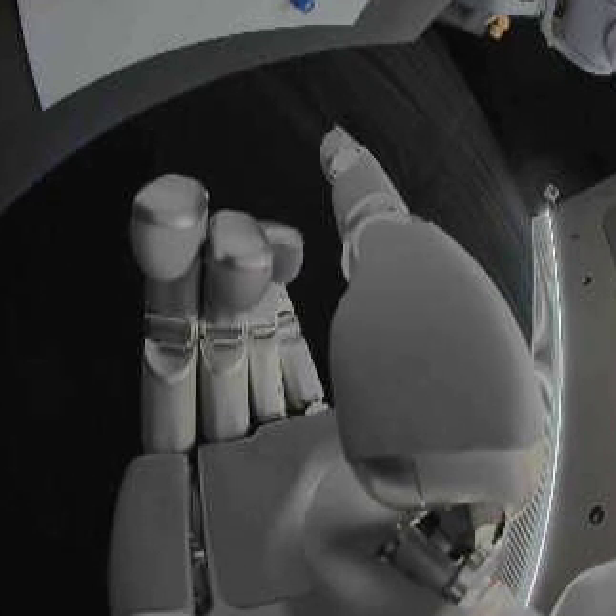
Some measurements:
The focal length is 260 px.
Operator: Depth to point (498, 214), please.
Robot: 64 inches
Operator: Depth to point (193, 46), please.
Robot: 6 inches
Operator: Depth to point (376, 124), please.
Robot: 38 inches
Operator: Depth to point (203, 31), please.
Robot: 6 inches
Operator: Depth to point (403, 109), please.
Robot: 43 inches
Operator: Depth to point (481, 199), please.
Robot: 58 inches
